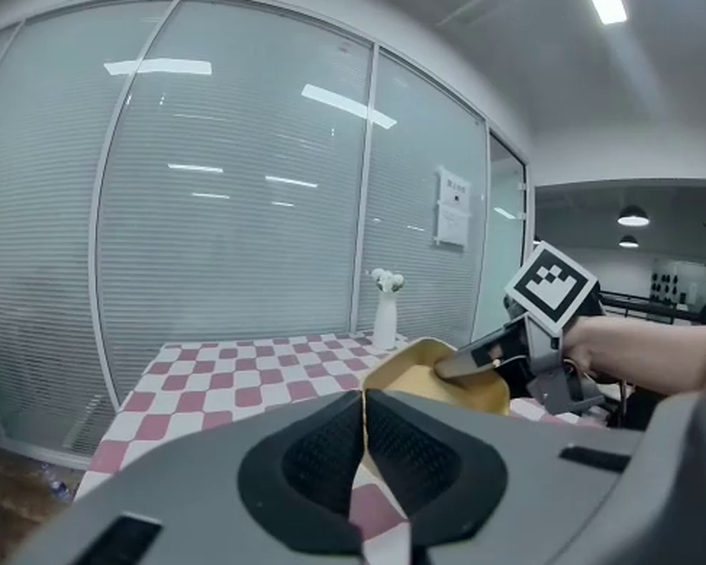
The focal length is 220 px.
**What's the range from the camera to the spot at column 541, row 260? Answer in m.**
Its depth is about 0.166 metres.

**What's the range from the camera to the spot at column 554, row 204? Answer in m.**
Its depth is about 4.190 metres.

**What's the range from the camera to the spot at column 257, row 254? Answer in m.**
Its depth is about 0.818 metres.

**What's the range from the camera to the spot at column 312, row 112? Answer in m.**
Its depth is about 0.822 metres.

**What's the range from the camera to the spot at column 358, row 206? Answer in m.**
Its depth is about 0.989 metres.

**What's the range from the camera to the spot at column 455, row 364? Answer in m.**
Its depth is about 0.222 metres.

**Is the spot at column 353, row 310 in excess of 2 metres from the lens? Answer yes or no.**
no

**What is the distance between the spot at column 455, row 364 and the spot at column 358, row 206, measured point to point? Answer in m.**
~0.893 metres

